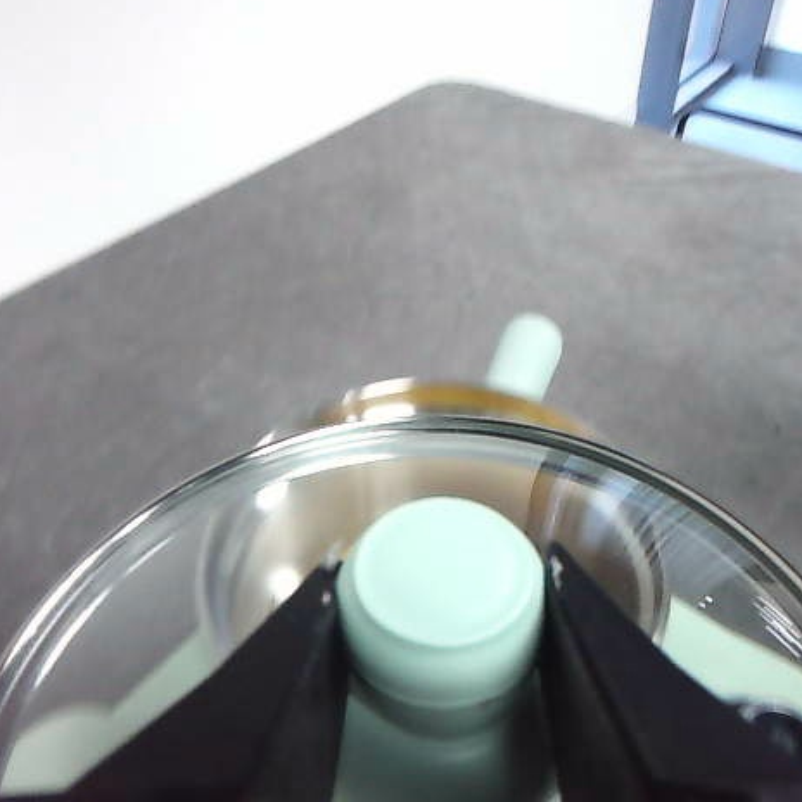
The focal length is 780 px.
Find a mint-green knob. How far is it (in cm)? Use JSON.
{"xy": [439, 585], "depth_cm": 10.7}
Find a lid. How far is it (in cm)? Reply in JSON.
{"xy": [171, 593], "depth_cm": 16.2}
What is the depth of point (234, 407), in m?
0.520
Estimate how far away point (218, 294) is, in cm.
61.8
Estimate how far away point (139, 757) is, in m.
0.072
